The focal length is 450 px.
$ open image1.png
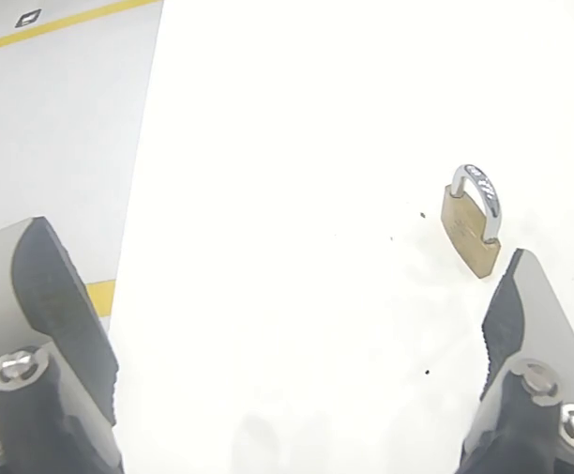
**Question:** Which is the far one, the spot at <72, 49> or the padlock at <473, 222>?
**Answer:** The spot at <72, 49>.

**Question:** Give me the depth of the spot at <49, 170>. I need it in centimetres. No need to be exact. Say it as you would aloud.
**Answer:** One hundred fifty-three centimetres.

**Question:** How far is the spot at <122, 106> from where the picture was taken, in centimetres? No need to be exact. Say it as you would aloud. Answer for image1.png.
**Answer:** One hundred sixty-three centimetres.

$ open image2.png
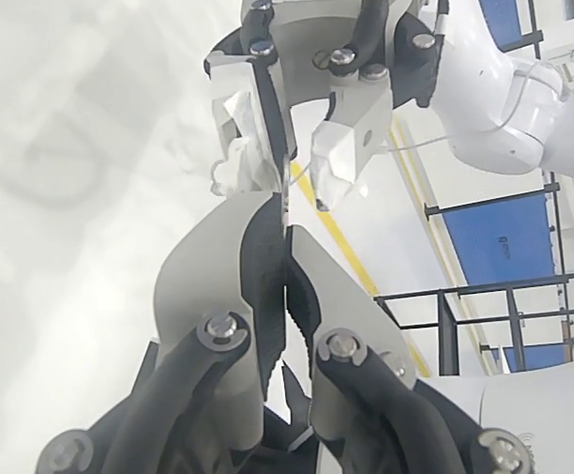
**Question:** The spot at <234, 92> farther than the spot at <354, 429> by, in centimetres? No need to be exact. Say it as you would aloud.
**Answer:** Eight centimetres.

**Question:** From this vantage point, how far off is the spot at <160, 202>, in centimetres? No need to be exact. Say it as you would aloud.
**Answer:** Thirty-two centimetres.

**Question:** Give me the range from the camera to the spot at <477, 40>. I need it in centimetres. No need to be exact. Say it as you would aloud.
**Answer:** Thirty-six centimetres.

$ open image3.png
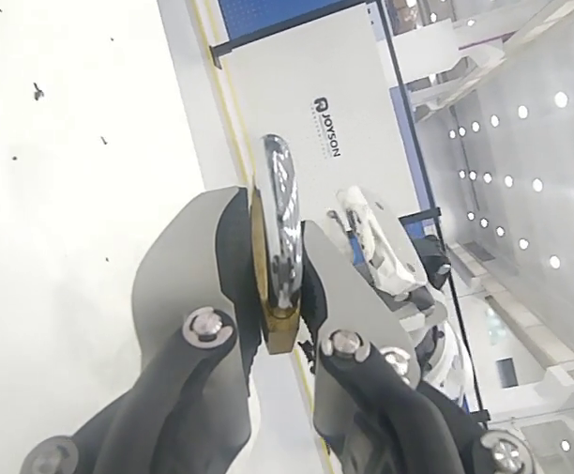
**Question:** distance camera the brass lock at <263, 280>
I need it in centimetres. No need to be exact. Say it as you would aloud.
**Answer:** Eleven centimetres.

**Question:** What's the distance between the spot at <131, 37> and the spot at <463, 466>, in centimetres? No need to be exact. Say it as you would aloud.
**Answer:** Forty-eight centimetres.

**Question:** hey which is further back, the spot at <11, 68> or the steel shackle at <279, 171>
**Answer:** The spot at <11, 68>.

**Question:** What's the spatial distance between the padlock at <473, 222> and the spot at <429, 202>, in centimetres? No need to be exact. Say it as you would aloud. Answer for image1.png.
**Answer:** Five centimetres.

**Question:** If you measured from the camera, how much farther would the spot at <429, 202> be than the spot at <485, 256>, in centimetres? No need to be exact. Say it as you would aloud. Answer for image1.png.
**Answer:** Five centimetres.

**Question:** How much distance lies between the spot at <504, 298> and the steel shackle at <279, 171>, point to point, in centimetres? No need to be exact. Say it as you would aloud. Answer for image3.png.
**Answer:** Seven hundred twenty-eight centimetres.

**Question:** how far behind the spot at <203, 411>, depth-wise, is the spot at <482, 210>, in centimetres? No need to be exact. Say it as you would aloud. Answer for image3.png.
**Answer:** Six hundred eighty-five centimetres.

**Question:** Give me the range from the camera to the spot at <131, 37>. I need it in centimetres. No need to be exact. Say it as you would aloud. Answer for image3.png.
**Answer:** Forty-four centimetres.

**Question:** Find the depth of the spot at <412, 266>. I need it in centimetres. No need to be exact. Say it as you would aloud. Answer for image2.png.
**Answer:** Three hundred sixty-nine centimetres.

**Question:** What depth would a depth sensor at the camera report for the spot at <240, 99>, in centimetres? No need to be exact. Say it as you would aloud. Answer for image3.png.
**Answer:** Three hundred centimetres.

